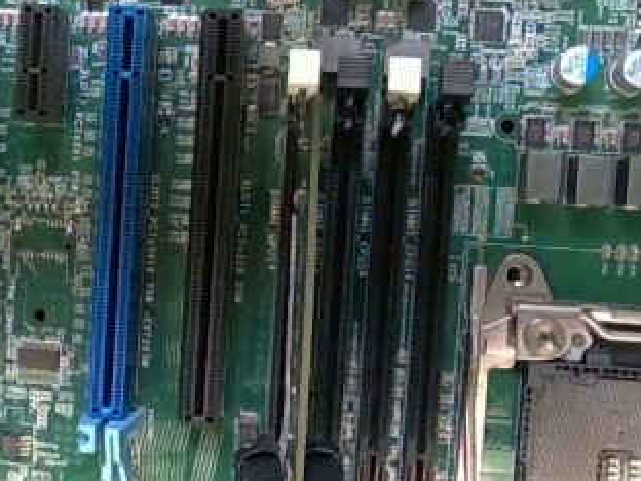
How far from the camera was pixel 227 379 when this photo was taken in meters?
0.18

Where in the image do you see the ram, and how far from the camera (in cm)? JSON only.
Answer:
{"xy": [300, 278], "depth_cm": 18.0}

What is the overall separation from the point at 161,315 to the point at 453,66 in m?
0.08

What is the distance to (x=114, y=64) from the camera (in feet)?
0.56

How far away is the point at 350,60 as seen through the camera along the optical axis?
16.3cm

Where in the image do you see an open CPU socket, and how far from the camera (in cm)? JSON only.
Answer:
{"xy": [635, 445], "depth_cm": 18.3}

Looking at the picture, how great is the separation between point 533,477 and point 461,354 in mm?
31

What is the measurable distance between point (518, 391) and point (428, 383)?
0.80 inches

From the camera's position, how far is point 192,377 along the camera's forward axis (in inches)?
6.92

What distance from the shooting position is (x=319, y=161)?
0.18m

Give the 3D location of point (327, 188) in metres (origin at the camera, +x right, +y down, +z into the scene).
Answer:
(0.001, -0.011, 0.179)

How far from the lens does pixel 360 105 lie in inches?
6.65

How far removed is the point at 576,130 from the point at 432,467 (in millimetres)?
80

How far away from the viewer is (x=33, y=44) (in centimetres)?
17.2

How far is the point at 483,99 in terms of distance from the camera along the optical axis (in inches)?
7.18

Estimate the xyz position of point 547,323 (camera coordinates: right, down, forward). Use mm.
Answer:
(48, 18, 178)
